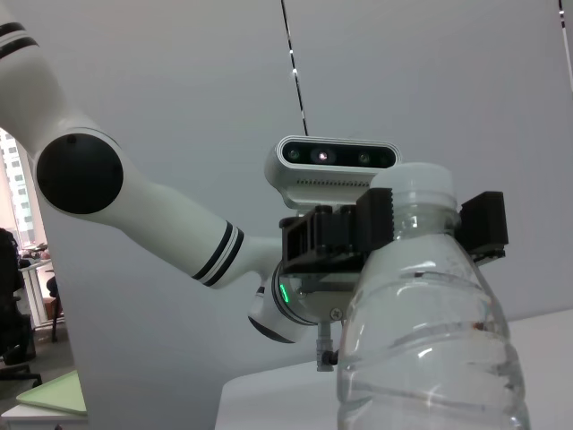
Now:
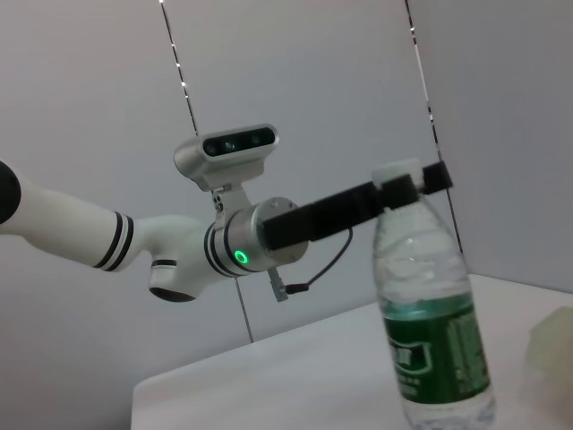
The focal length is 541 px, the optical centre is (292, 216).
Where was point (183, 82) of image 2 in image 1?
[294, 69]
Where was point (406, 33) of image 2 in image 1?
[554, 18]
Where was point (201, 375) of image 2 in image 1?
[290, 385]
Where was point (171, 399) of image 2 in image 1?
[256, 407]
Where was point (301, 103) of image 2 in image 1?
[421, 96]
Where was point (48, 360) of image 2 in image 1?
[143, 347]
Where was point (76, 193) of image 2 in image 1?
[180, 182]
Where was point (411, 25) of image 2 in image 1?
[560, 8]
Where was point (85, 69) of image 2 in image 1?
[197, 55]
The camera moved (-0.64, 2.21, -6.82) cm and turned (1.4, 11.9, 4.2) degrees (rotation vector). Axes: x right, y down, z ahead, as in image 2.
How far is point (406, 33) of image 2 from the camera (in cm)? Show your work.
Match in image 1: (554, 18)
Lens distortion: small
Corrected for the turn = (554, 18) rotated by (-1.4, -11.9, -4.2) degrees = (412, 33)
Shift in x = 412 − 406 = 6 px, too small to triangulate
Depth ≈ 95.9 cm
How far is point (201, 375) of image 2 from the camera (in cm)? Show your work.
Match in image 1: (290, 385)
Lens distortion: small
Corrected for the turn = (290, 385) rotated by (-1.4, -11.9, -4.2) degrees = (189, 407)
Shift in y = 407 − 375 = 32 px
Pixels from centre = 407 − 216 = 191 px
Depth = (focal length × move down − pixels from centre × move ahead) / shift = (541 × 2.21 − 191 × (-6.82)) / 32 = (1195.61 − (-1302.62)) / 32 = 2498.23 / 32 = 78.1 cm
